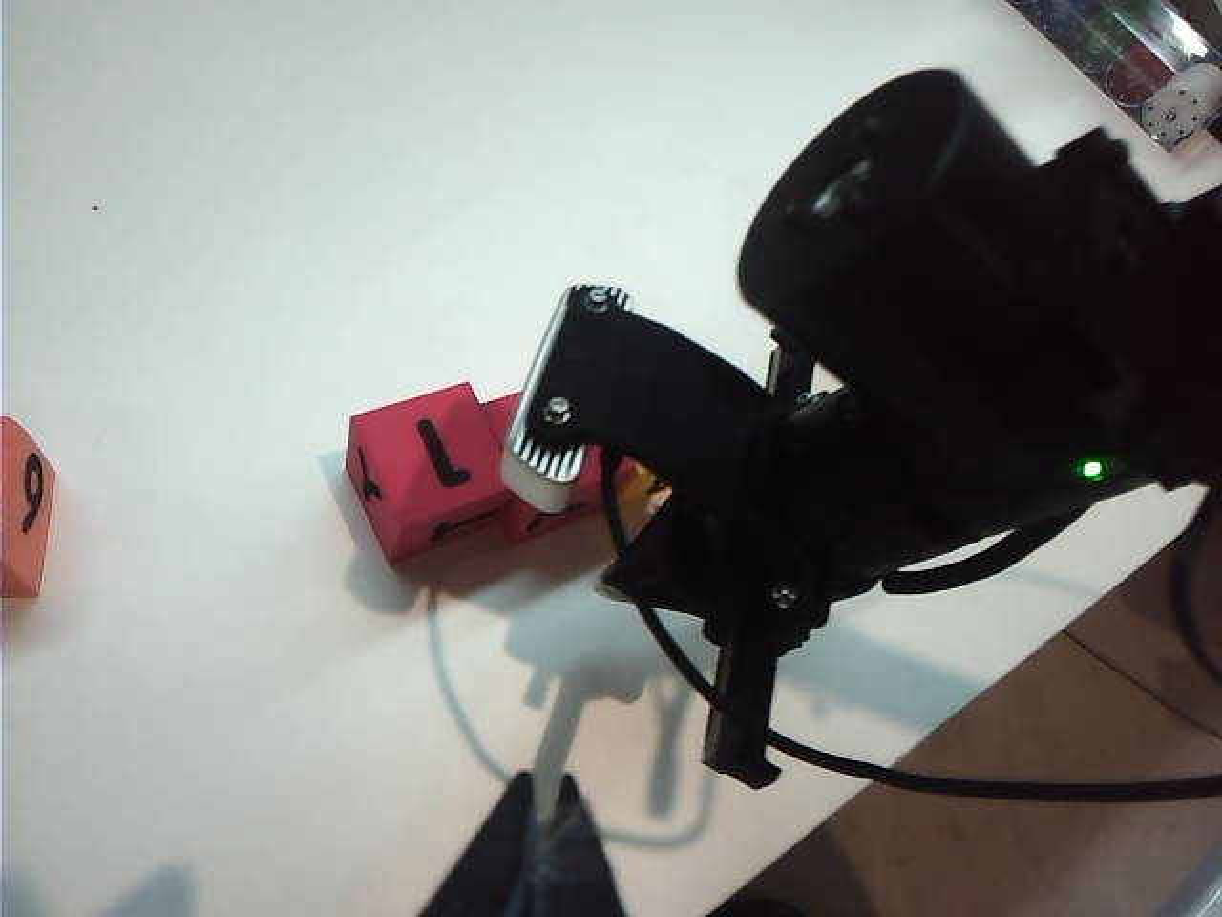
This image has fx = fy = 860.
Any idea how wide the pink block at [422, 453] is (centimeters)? 5.9 cm, roughly.
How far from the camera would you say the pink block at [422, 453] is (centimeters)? Estimated at 32.2 cm.
